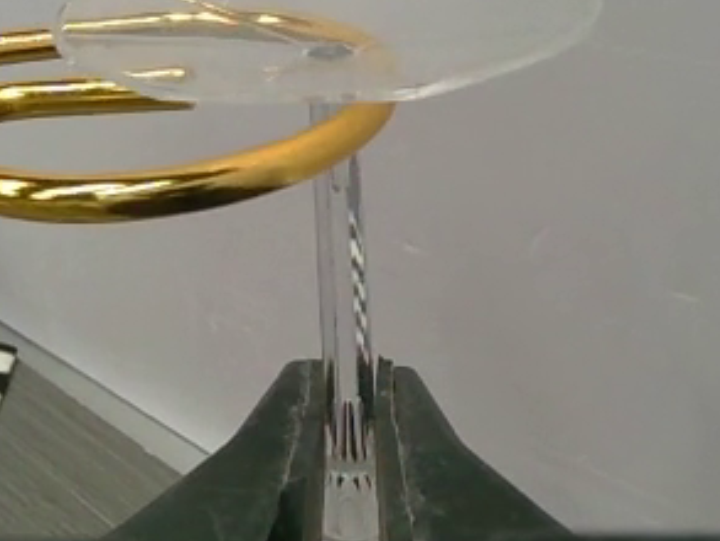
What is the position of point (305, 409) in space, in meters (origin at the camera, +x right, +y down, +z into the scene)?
(-0.007, 0.017, 0.120)

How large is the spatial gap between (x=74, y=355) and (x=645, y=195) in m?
0.419

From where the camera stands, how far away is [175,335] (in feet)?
1.546

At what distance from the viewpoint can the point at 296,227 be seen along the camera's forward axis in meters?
0.361

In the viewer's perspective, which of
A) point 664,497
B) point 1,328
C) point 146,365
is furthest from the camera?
point 1,328

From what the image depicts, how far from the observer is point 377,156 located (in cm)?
31.0

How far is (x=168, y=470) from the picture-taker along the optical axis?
0.480m

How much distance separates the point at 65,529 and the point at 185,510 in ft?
1.302

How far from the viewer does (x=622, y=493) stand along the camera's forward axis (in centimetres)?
29.6

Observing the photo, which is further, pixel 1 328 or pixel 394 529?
pixel 1 328

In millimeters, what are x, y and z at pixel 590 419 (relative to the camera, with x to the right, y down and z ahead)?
(70, 45, 292)

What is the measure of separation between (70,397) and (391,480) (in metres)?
0.482

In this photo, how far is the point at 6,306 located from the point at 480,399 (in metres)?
0.409

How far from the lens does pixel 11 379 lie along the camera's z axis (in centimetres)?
56.8

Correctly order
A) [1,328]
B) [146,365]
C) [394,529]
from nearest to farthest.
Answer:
[394,529], [146,365], [1,328]

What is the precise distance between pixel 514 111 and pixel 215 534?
0.200 meters

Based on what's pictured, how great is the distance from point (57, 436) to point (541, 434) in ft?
0.986

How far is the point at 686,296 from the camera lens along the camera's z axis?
248 mm

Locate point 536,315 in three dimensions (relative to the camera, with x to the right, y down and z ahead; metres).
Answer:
(0.053, 0.014, 0.290)

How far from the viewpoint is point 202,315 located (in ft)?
1.457

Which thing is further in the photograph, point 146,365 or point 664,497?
point 146,365

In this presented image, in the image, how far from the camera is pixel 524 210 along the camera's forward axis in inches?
10.83

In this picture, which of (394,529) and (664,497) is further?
(664,497)
